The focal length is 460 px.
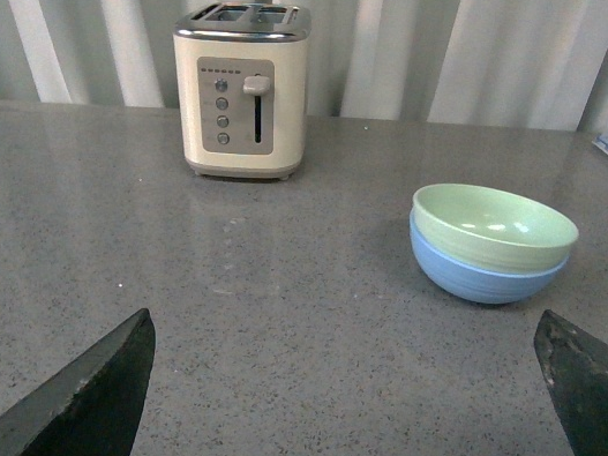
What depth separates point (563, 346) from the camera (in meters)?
0.09

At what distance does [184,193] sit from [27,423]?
1.648ft

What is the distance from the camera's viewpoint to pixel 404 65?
29.58 inches

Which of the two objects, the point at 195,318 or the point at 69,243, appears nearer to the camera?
the point at 195,318

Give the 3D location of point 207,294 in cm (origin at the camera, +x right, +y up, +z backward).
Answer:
(-8.3, -5.7, -39.3)

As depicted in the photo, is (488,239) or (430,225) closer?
(488,239)

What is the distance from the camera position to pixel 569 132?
79.7cm

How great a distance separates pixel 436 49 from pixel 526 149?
217 millimetres

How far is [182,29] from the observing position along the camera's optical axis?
1.587 ft

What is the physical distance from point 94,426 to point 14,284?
38.7 centimetres

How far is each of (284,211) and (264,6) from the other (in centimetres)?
32.1

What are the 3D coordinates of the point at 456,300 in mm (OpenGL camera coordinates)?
(132, -63, -399)

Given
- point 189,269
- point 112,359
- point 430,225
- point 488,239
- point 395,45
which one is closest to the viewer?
point 112,359

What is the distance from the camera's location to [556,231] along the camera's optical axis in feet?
1.29

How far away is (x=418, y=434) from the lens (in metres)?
0.29

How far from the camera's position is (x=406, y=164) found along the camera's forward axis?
65.1 centimetres

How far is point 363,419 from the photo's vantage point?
29.4cm

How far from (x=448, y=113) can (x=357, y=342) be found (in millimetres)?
568

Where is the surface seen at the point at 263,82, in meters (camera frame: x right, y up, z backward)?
(-0.043, 0.154, -0.487)

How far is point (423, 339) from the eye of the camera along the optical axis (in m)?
0.36

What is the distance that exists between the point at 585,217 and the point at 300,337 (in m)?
0.40

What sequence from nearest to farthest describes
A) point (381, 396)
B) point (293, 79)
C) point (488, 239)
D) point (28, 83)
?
point (381, 396) → point (488, 239) → point (293, 79) → point (28, 83)

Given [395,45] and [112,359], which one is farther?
[395,45]
